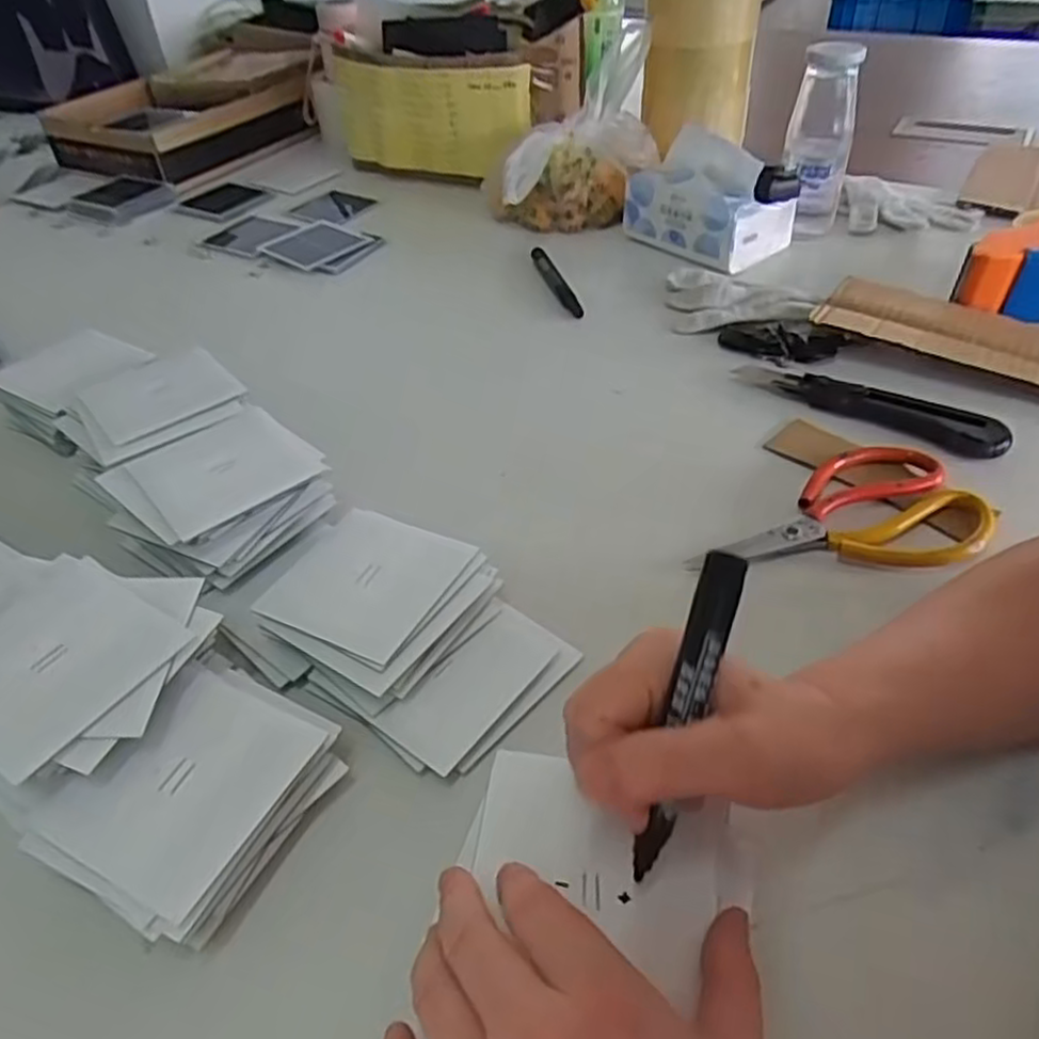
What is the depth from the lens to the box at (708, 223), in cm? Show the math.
Edges: (624, 202), (789, 244)
Actual span parallel to the image plane ≈ 16.7 cm
Span in the image = √((789 - 624)² + (244 - 202)²) = 170 px
Focal length ≈ 770 px
Depth = focal length · actual span / span in the image = 770 · 16.7 / 170 = 75.6 cm
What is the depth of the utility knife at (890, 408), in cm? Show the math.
Edges: (736, 370), (1010, 448)
Actual span parallel to the image plane ≈ 20.3 cm
Span in the image = √((1010 - 736)² + (448 - 370)²) = 285 px
Depth = focal length · actual span / span in the image = 770 · 20.3 / 285 = 54.8 cm
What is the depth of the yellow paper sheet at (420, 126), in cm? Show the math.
Edges: (340, 115), (531, 124)
Actual span parallel to the image plane ≈ 22.3 cm
Span in the image = √((531 - 340)² + (124 - 115)²) = 191 px
Depth = focal length · actual span / span in the image = 770 · 22.3 / 191 = 89.9 cm
